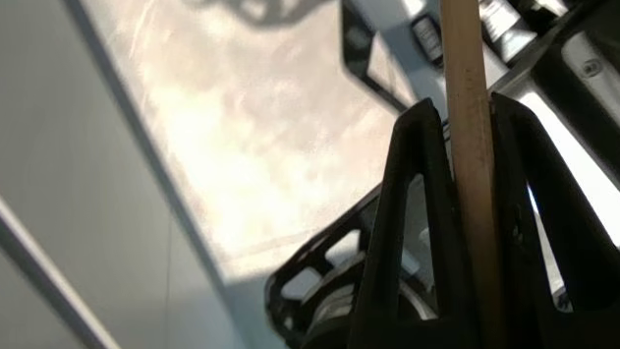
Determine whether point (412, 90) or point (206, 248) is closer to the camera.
point (412, 90)
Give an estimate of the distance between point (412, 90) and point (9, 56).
39.7 centimetres
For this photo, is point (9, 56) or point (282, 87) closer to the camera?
point (9, 56)
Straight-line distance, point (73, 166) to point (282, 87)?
38.5 centimetres
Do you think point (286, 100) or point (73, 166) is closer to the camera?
point (73, 166)
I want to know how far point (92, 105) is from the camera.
79.8 centimetres
